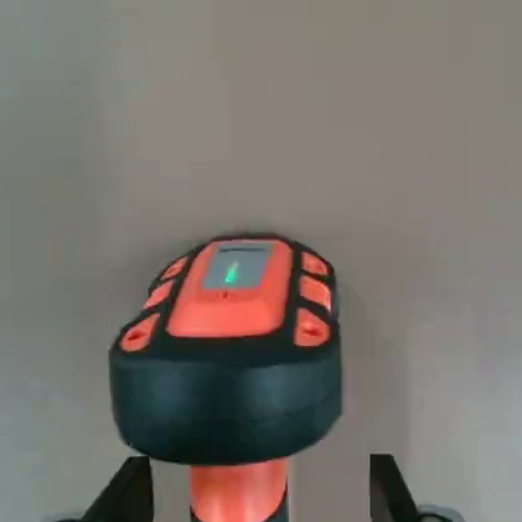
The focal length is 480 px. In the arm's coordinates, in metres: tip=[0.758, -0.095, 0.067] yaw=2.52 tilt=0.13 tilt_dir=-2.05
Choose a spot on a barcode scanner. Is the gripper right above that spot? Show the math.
Barcode scanner: at (230, 360)
Where the gripper would land: (264, 467)
Gap right in the picture: about -0.006 m
Gap up in the picture: about 0.039 m
Picture right, in the arm's axes = (cos(yaw), sin(yaw)) = (cos(2.52), sin(2.52)) = (-0.813, 0.582)
Picture up, in the arm's axes = (-sin(yaw), cos(yaw)) = (-0.582, -0.813)
Move = gap right * picture right + gap up * picture up = -0.006 * (-0.813, 0.582) + 0.039 * (-0.582, -0.813) = (-0.018, -0.035) m
Goal = tip + move = (0.758, -0.095) + (-0.018, -0.035) = (0.740, -0.130) m
Distance to move = sqrt((-0.018)^2 + (-0.035)^2) = 0.039 m
Lined up (within 0.02 m)? 0.039 >= 0.02, so no
